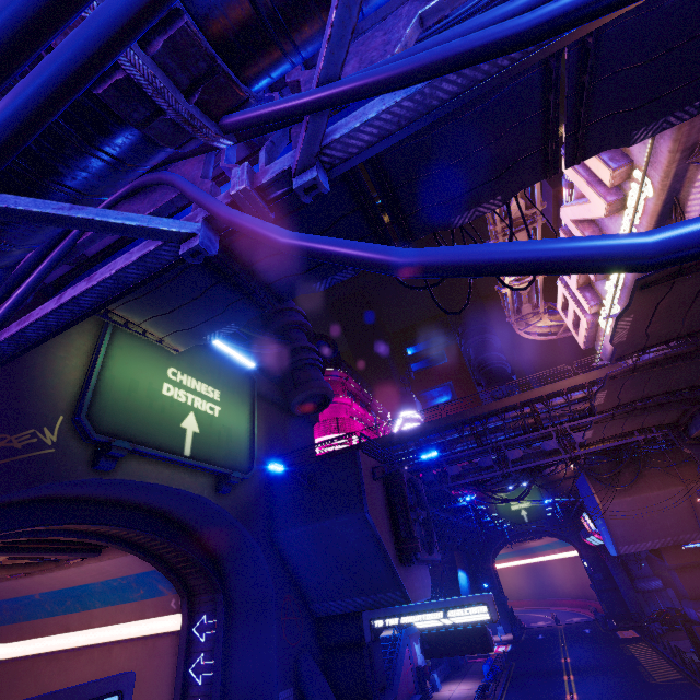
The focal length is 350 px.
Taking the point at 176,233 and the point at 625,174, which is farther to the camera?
the point at 625,174

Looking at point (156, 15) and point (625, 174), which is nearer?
point (156, 15)

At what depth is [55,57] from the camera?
1.31 metres

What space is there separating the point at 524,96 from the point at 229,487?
616 inches

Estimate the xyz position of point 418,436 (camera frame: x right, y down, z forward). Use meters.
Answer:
(6.19, 7.87, 31.69)

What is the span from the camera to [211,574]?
1577 cm

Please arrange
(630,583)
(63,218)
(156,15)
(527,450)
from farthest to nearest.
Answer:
(630,583), (527,450), (63,218), (156,15)

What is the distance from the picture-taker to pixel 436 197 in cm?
866

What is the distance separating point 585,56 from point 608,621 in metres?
58.9

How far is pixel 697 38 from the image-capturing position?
263 inches

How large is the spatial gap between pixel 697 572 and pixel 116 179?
39975mm

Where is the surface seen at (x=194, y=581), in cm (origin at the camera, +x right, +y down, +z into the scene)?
(-736, 1093, 1653)

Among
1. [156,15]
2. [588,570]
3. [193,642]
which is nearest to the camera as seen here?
[156,15]

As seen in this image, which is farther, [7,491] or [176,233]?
[7,491]

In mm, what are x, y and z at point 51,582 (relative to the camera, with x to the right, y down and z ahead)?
(-15182, 11839, 17828)

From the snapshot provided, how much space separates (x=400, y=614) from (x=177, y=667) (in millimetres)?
10260

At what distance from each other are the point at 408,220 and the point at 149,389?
10418 millimetres

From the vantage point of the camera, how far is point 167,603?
17.2 m

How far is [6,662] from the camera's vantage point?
18.4 metres

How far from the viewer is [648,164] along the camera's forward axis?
9.99m

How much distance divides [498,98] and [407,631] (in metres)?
37.8

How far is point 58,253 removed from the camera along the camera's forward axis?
397cm

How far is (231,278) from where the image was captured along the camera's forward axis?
9.88 meters
